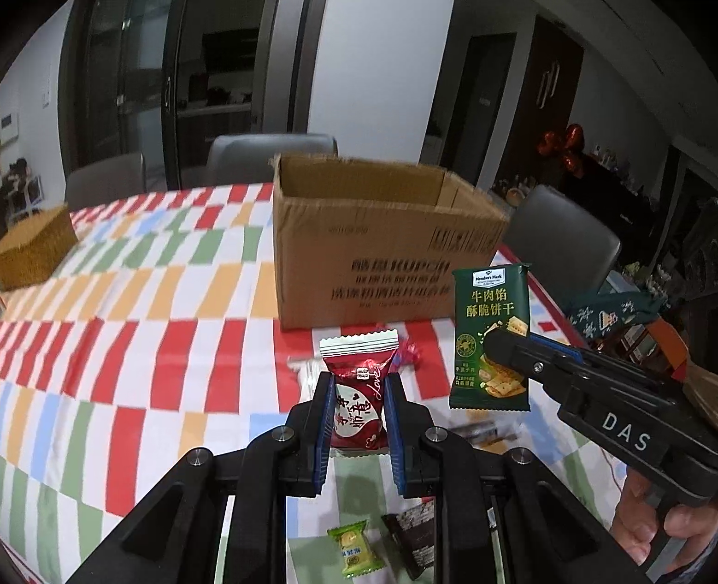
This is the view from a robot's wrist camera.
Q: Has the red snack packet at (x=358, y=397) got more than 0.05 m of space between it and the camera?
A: yes
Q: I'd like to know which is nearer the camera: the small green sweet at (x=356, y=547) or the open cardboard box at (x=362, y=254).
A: the small green sweet
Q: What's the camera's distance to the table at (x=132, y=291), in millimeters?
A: 302 mm
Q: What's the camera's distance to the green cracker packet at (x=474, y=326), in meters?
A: 0.157 m
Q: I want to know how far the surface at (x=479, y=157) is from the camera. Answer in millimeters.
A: 2556 mm
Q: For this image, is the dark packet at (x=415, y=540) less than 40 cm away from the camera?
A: yes
